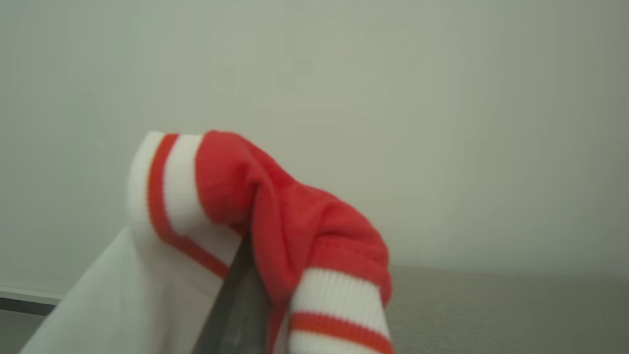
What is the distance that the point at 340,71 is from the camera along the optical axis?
58.5cm

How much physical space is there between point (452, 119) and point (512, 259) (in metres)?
0.351

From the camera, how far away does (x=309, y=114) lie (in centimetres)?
60.7

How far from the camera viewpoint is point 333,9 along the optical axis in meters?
0.549

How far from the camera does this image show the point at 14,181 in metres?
0.628

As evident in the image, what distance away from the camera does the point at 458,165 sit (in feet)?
2.116

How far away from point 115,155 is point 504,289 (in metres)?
0.770

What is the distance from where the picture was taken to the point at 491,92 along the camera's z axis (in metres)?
0.603

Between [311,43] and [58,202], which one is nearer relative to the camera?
[311,43]

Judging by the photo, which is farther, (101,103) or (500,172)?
(500,172)

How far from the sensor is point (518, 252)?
70.5 cm

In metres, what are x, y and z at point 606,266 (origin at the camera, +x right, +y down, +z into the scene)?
(0.656, 0.201, 0.717)

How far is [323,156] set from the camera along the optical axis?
0.632m

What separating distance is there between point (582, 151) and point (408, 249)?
0.388m

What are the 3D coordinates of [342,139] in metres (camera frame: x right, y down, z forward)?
(0.052, -0.072, 0.623)

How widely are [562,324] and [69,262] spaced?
97.1 cm

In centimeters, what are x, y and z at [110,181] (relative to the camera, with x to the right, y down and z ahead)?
(-42.9, 0.9, 63.5)

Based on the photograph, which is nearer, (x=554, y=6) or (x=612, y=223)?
(x=554, y=6)

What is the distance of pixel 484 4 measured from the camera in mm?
548

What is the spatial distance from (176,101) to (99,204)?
29.2cm

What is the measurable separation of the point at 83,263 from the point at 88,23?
1.696ft
